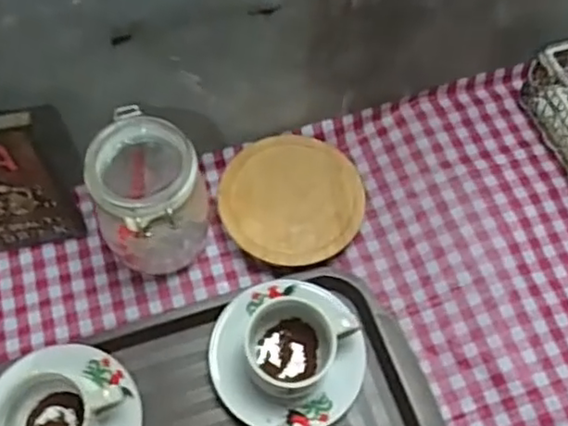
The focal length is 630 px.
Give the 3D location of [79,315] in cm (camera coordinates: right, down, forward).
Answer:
(-20.8, 10.4, 64.1)

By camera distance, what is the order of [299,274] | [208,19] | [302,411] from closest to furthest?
[208,19] < [302,411] < [299,274]

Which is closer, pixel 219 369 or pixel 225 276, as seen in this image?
pixel 219 369

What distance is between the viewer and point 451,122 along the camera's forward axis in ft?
2.363

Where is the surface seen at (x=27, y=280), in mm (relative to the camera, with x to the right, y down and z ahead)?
(-268, 70, 655)

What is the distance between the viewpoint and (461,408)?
612 mm

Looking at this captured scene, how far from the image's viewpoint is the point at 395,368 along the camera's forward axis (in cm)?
61.3

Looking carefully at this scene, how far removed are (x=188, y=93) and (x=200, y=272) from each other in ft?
0.625

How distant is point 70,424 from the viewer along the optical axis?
574mm

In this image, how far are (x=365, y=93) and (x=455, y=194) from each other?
5.75 inches

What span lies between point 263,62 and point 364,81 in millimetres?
125

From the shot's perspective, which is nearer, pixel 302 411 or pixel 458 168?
pixel 302 411

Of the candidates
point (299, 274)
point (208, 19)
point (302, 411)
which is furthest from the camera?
point (299, 274)

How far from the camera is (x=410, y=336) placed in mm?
643

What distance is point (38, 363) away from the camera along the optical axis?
1.938 ft

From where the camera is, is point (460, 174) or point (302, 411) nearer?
point (302, 411)

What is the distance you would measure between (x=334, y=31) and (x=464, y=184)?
0.724 feet

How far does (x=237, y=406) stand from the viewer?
1.941 ft

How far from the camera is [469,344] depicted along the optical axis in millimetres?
625

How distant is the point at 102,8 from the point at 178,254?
26.4 centimetres

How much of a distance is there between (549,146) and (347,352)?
0.322 metres

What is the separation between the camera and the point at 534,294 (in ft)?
2.075

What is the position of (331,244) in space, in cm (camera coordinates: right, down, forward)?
(4.8, 3.2, 65.3)
